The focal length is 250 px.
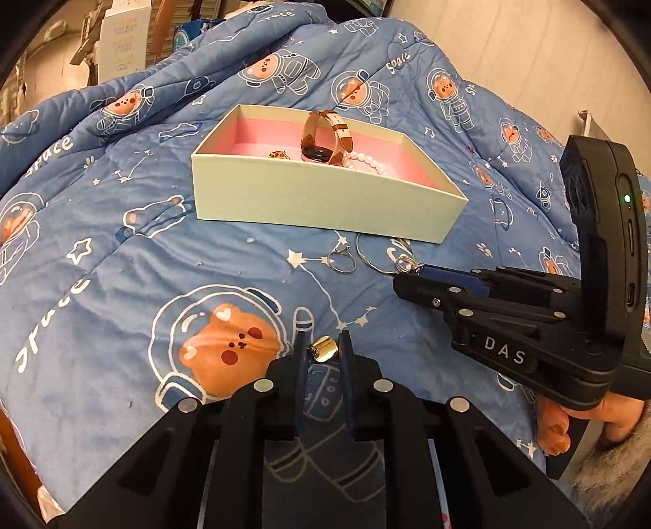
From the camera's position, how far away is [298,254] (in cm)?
15.5

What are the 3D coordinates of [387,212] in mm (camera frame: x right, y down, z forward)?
(45, -44, 170)

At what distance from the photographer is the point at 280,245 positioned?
15.6 cm

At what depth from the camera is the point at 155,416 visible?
70mm

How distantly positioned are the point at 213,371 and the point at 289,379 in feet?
0.117

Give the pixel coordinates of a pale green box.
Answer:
[309,200]

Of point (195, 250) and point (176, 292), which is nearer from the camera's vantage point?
point (176, 292)

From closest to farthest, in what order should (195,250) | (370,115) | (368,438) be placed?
(368,438), (195,250), (370,115)

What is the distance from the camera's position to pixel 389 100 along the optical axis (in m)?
0.333

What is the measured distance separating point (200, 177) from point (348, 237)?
0.109m

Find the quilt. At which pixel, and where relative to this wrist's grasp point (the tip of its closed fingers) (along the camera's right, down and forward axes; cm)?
(121, 265), offset (-11.8, -4.0, -2.0)

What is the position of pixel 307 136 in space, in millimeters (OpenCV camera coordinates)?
(-19, -152, 245)

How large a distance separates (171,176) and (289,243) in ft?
0.422

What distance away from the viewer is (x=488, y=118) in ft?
1.182

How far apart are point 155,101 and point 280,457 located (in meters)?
0.369

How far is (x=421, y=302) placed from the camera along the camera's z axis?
14.1 centimetres

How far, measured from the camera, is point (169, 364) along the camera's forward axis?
0.087m

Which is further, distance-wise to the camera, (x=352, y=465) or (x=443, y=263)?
(x=443, y=263)

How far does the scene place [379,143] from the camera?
0.876 ft
